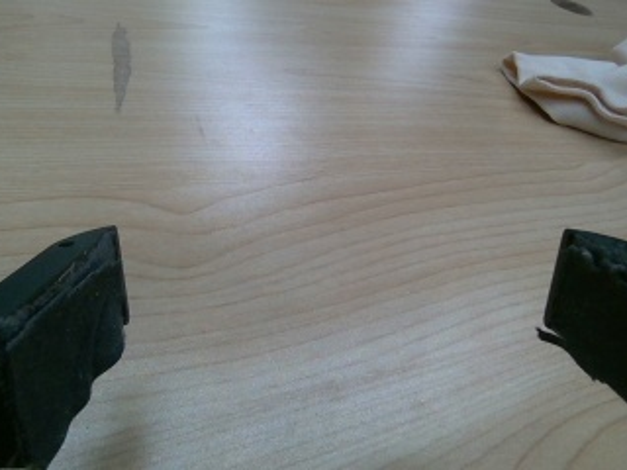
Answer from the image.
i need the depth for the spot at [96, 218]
around 144 millimetres

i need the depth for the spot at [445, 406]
around 127 millimetres

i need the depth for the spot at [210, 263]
around 142 millimetres

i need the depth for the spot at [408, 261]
around 164 millimetres

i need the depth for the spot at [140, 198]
around 154 millimetres

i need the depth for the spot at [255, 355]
around 124 millimetres

